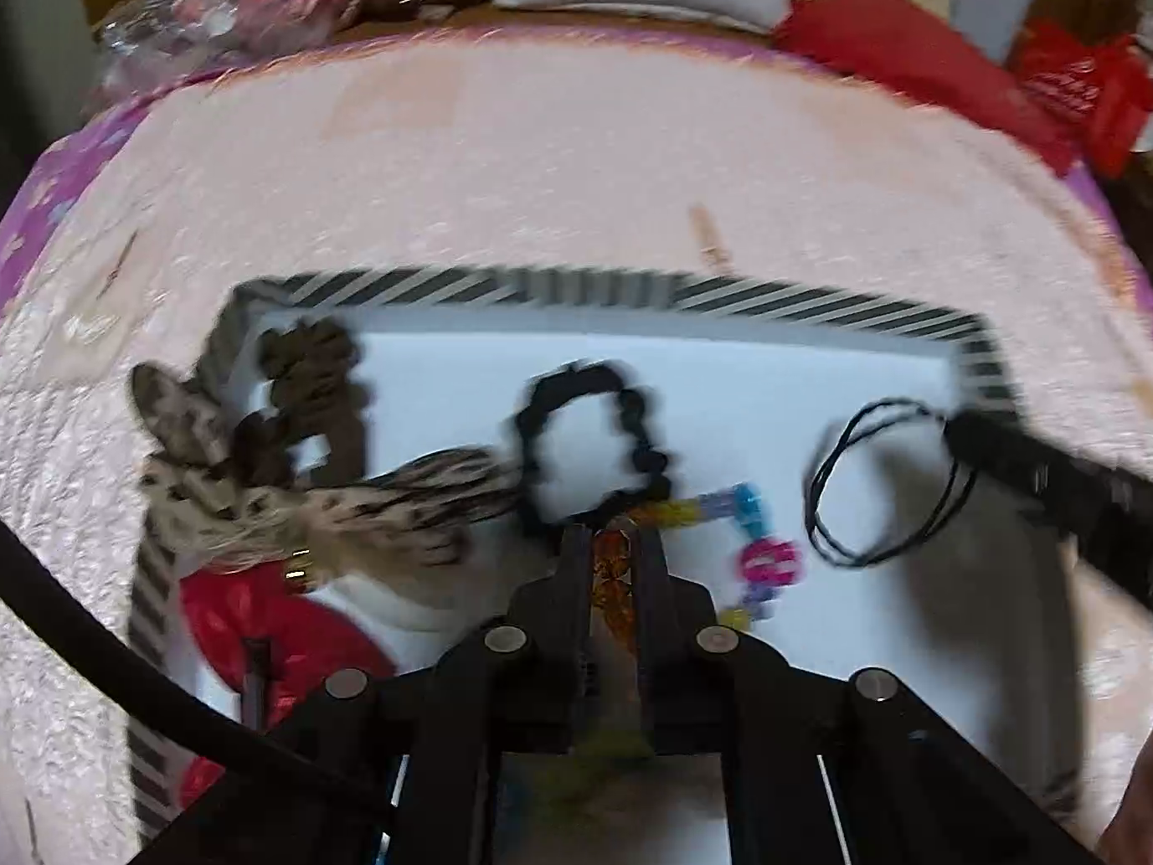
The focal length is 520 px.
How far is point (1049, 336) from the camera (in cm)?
25.3
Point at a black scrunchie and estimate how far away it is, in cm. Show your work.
Pixel: (573, 380)
Edges: (520, 477), (644, 421)
Size in pixels = √((644 - 520)² + (477 - 421)²) = 136 px
Real size ≈ 4.7 cm
Depth = focal length · real size / size in pixels = 520 · 4.7 / 136 = 18.0 cm
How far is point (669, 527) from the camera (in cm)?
16.9
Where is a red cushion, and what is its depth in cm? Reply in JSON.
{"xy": [872, 33], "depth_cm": 43.2}
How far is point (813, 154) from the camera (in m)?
0.308
